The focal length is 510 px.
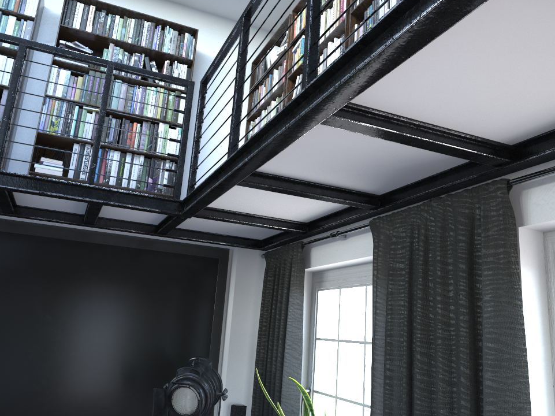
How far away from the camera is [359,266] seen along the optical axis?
3.21 metres

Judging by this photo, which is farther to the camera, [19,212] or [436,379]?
[19,212]

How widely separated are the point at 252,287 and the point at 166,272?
2.37 ft

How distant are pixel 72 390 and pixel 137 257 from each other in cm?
104

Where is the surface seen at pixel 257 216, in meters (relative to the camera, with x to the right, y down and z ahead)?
(-0.13, 0.06, 3.42)

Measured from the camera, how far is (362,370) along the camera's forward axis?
9.98 feet

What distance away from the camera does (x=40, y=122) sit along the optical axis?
3.61m

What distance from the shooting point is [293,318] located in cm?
346

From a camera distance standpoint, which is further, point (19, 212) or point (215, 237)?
point (215, 237)

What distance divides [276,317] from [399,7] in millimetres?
2769

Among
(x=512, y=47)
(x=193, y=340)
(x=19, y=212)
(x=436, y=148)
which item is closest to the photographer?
(x=512, y=47)

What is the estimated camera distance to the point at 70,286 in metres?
3.86

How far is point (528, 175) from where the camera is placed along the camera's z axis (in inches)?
72.6

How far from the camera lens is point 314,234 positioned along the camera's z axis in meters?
3.52

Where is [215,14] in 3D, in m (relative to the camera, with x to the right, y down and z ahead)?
(-0.57, -1.77, 4.64)

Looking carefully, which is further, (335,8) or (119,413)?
(119,413)

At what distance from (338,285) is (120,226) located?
5.67ft

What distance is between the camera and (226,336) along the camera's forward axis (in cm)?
423

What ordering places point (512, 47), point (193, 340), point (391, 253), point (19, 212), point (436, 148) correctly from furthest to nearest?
point (193, 340) → point (19, 212) → point (391, 253) → point (436, 148) → point (512, 47)

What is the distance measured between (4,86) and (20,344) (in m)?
1.81

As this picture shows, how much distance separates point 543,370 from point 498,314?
266 millimetres

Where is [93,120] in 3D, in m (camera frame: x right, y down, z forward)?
(-1.36, -0.65, 3.77)

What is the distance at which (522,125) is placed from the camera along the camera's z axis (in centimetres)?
176
